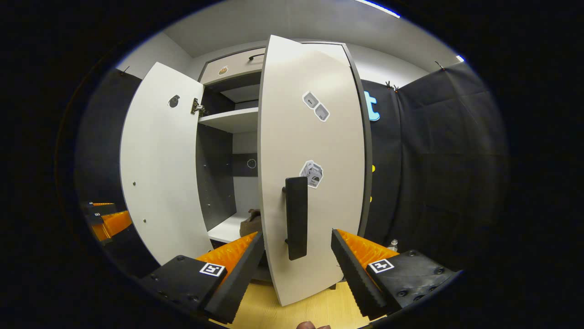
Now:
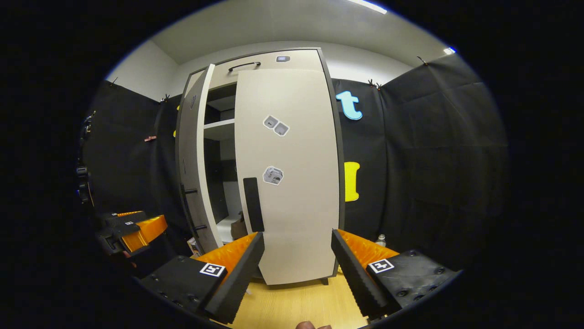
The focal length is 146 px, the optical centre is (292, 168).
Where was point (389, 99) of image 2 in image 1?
[406, 102]
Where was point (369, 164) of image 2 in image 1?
[384, 167]
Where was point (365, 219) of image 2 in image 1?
[376, 222]
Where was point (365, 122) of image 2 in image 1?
[382, 124]
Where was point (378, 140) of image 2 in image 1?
[394, 142]
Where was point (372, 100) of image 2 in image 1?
[390, 102]
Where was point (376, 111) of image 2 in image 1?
[393, 114]
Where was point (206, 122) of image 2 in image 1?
[219, 111]
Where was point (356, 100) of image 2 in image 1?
[374, 101]
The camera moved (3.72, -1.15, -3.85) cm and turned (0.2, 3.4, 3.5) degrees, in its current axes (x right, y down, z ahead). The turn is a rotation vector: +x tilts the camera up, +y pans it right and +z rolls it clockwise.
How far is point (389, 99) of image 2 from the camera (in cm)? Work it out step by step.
Match in image 1: (406, 102)
Lens distortion: too large to triangulate
Depth by eye ≈ 94.5 cm
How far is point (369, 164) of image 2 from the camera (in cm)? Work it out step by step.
Match in image 1: (384, 167)
Lens distortion: too large to triangulate
Depth by eye ≈ 106.7 cm
